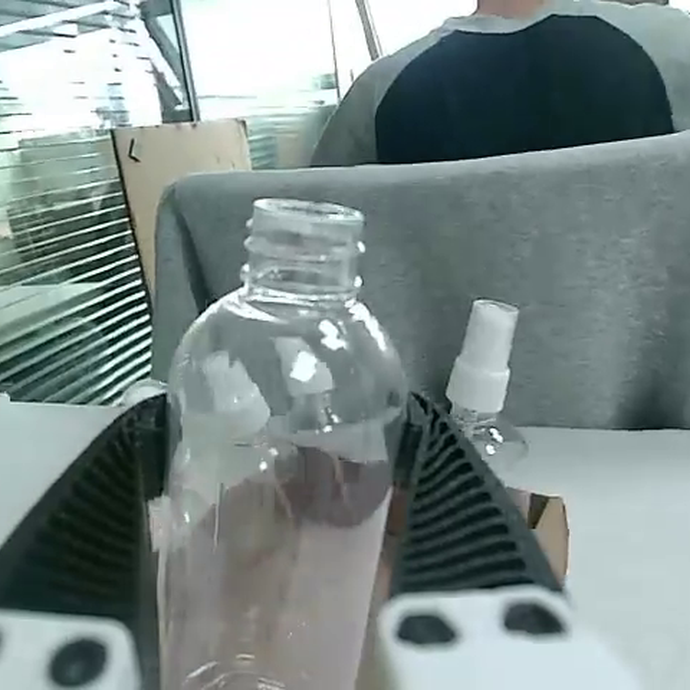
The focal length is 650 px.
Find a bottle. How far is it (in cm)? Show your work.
Position in the image: (477, 381)
Edge pixels: (446, 393), (506, 389)
Apparent size = √((506 − 446)² + (393 − 389)²) = 60 px
Real size ≈ 2.4 cm
Depth = focal length × real size / apparent size = 650 × 2.4 / 60 = 26.0 cm
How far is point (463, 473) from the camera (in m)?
0.110
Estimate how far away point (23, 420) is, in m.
0.635
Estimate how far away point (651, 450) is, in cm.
44.9
